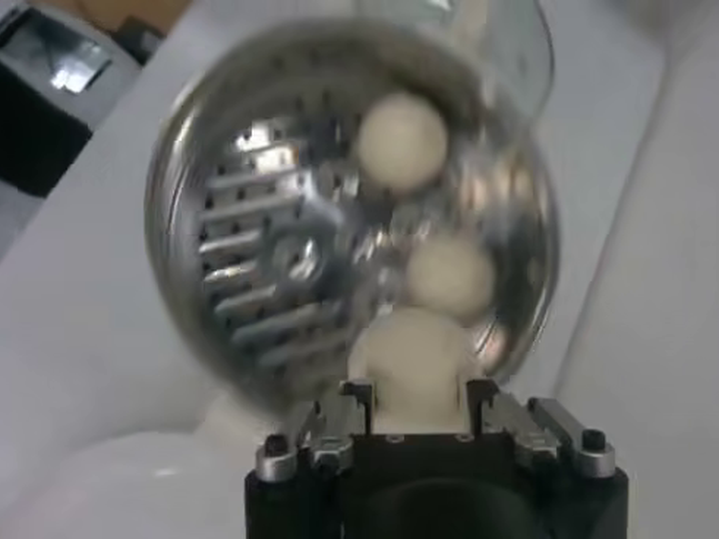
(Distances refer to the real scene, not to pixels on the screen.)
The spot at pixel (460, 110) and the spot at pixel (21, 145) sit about 845 millimetres from each other.
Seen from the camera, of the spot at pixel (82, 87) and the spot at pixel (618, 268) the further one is the spot at pixel (82, 87).
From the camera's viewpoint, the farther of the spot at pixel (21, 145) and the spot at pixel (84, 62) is the spot at pixel (84, 62).
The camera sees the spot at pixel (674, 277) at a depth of 499 millimetres.
